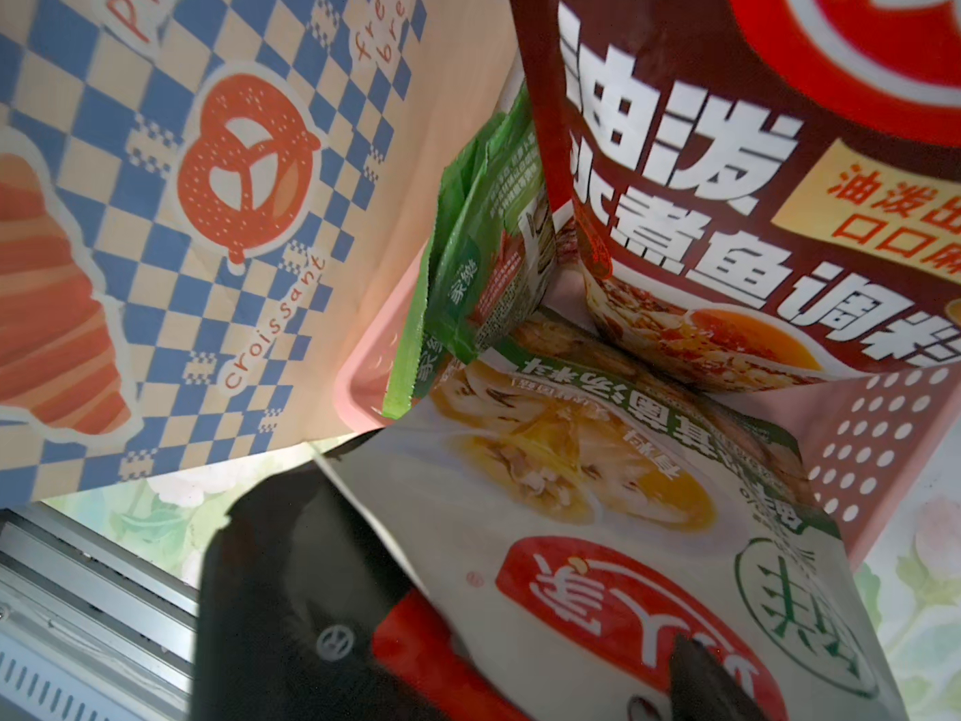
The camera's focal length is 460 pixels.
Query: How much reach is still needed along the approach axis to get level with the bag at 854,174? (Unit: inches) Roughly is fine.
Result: 2 inches
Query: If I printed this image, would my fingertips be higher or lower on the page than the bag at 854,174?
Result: lower
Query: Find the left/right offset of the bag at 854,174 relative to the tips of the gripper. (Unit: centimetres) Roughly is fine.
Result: 8 centimetres right
